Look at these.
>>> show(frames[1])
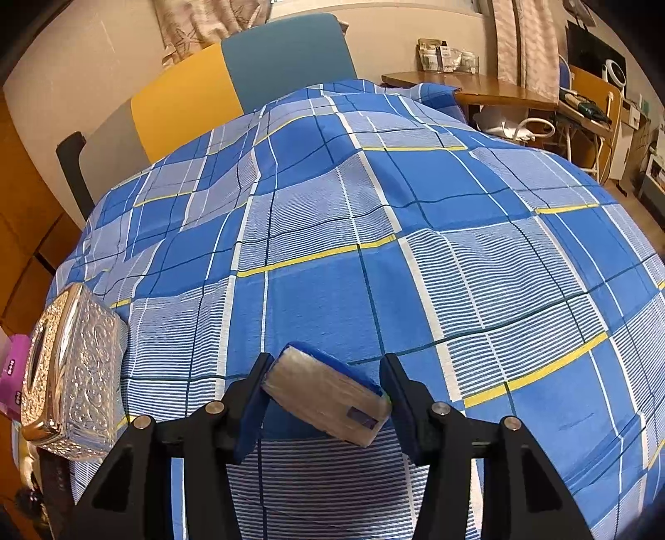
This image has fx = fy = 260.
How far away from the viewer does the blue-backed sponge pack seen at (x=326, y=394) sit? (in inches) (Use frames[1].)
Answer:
Approximately 3.8 inches
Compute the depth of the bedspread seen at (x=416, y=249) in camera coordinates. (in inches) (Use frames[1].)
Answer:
Approximately 8.7 inches
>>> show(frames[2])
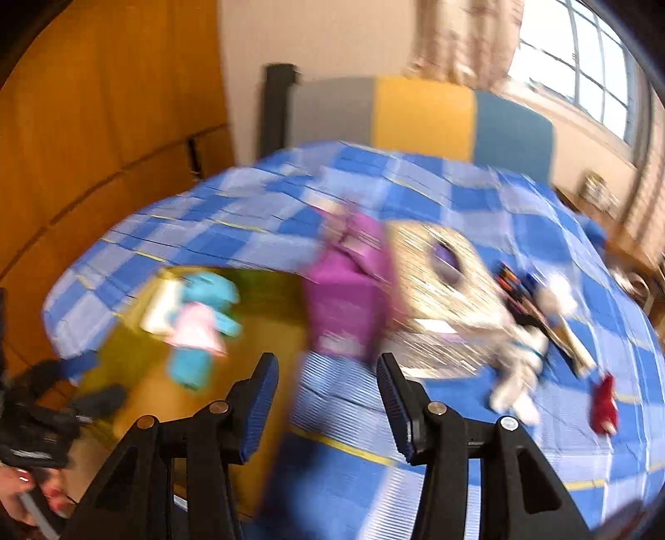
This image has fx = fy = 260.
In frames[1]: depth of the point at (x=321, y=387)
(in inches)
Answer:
Approximately 3.8 inches
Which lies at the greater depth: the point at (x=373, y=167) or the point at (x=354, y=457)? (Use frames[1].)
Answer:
The point at (x=373, y=167)
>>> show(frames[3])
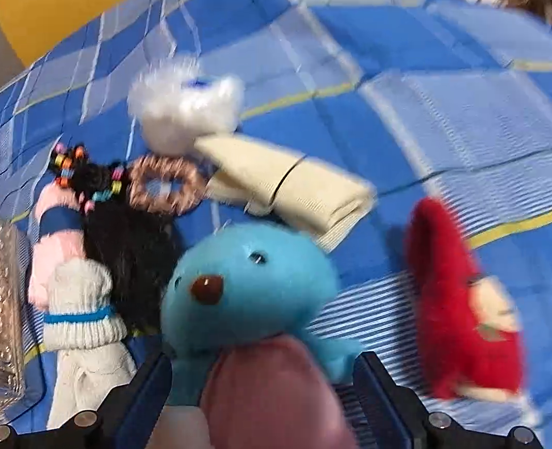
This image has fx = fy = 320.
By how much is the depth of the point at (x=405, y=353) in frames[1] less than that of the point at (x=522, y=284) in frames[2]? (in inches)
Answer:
7.6 inches
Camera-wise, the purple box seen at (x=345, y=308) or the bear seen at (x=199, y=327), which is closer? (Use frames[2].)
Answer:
The purple box
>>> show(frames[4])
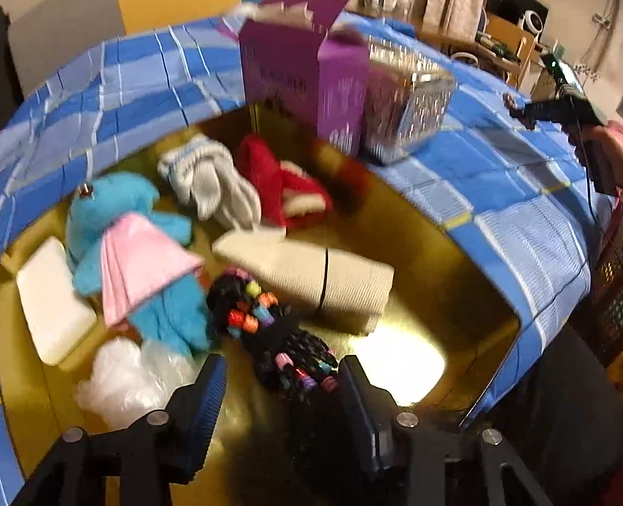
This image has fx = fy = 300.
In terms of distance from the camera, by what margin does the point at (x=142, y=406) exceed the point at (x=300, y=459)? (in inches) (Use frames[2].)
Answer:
Approximately 1.2 inches
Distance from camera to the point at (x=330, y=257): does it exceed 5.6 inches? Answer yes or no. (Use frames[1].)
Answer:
Yes
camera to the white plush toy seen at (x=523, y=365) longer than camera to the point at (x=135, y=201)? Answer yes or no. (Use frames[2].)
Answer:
No
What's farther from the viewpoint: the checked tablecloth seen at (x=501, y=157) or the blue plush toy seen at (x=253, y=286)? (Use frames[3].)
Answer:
The checked tablecloth
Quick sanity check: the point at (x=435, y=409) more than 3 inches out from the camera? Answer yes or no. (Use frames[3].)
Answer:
Yes
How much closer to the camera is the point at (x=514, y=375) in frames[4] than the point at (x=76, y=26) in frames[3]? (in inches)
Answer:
15.6 inches
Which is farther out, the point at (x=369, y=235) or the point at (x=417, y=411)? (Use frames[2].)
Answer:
The point at (x=369, y=235)
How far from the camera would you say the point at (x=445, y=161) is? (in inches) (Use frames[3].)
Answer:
Approximately 7.1 inches
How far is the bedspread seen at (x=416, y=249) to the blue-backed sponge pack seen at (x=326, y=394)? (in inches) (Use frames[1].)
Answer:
Approximately 6.6 inches
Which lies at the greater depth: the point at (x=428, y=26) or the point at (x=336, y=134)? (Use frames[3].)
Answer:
The point at (x=428, y=26)
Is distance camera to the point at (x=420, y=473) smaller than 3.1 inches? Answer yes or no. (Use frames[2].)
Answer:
No
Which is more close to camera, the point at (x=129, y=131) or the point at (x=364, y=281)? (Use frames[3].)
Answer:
The point at (x=364, y=281)
